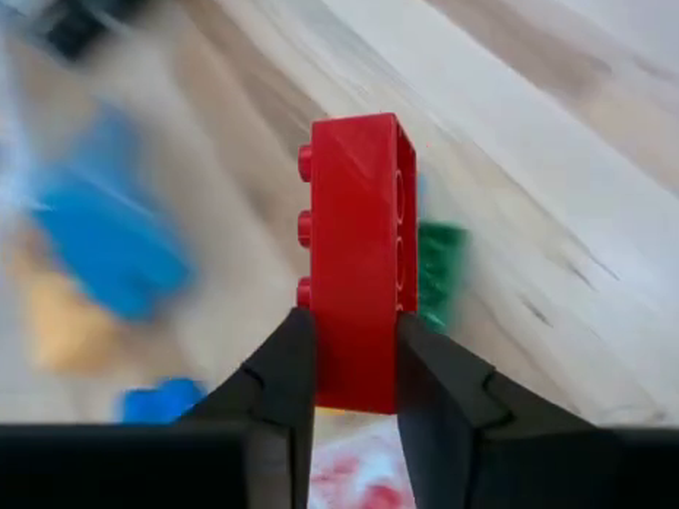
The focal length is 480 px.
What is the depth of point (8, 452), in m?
0.035
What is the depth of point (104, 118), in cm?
42.8
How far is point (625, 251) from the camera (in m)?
0.217
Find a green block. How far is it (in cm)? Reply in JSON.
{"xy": [441, 238], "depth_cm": 23.7}
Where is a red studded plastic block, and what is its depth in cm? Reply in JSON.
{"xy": [357, 229], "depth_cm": 10.6}
